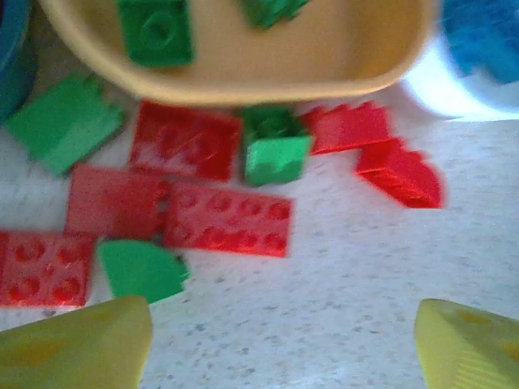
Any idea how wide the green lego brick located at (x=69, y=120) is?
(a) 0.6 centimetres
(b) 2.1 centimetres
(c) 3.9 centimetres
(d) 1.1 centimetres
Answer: (c) 3.9 centimetres
